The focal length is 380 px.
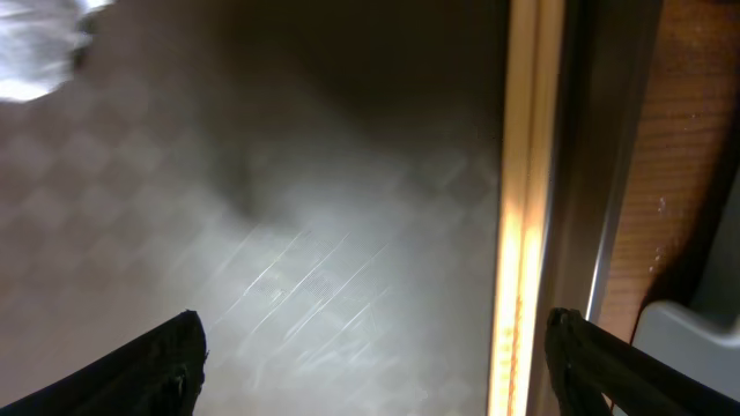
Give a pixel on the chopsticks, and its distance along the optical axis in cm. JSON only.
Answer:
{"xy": [523, 173], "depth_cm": 12.9}

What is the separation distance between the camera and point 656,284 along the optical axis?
147 mm

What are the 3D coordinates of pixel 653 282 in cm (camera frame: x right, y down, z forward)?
(11.4, 3.0, 14.7)

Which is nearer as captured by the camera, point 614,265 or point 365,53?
point 365,53

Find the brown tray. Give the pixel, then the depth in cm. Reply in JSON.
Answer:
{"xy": [289, 231], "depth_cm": 13.3}

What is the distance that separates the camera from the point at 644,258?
14.3cm

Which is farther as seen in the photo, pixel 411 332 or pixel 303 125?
pixel 411 332

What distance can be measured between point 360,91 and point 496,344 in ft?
0.369

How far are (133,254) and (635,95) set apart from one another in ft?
0.593

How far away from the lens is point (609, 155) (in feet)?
0.421

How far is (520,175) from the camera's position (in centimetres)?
12.9

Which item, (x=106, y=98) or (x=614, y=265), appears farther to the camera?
(x=614, y=265)

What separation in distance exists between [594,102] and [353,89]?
80mm

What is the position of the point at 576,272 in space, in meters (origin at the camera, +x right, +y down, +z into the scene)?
(0.080, 0.025, 0.142)

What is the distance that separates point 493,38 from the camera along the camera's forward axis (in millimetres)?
116

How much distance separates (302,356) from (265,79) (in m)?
0.106

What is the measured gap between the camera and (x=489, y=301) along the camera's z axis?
0.146m

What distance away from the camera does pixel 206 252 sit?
0.440 ft

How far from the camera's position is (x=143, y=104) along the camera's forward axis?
11.7 centimetres
